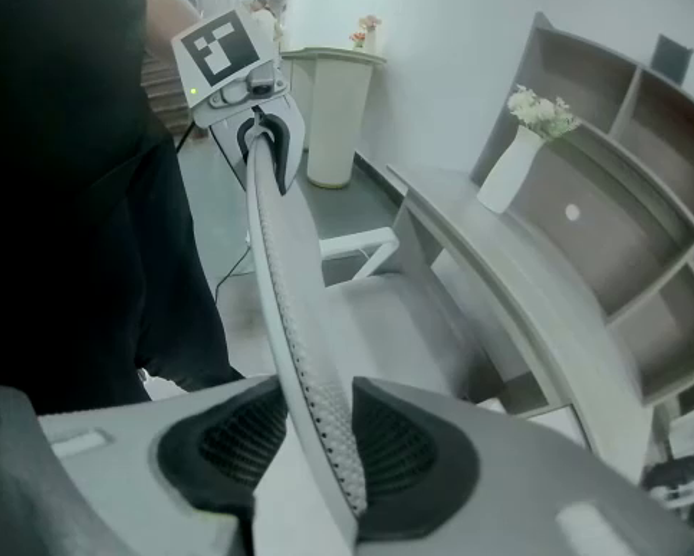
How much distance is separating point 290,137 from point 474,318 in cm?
89.6

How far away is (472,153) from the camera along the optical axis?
2.610ft

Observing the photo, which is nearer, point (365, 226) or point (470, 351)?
point (470, 351)

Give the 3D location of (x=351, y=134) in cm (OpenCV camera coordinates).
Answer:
(4.1, -81.9, 110.2)

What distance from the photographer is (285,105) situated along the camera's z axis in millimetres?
188

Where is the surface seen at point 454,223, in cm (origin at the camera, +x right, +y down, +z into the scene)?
(24.0, -11.8, 45.3)

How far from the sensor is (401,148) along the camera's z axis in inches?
45.57

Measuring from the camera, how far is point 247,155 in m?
0.216

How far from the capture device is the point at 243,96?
157 mm

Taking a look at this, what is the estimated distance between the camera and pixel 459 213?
0.490 m

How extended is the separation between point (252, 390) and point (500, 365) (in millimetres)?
937

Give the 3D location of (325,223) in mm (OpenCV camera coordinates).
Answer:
(-106, -276, 1069)

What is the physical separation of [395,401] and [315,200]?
4.031ft

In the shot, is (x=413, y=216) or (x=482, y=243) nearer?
(x=482, y=243)

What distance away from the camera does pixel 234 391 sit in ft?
0.264

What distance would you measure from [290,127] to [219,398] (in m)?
0.256

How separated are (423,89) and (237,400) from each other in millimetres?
1369

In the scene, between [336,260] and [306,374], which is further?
[336,260]

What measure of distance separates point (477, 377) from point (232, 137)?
941 millimetres

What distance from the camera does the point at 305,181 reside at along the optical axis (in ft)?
4.305

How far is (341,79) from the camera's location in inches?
33.33

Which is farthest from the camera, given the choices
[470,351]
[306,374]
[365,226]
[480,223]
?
[365,226]

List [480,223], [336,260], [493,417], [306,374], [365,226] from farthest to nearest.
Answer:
[365,226], [336,260], [480,223], [306,374], [493,417]
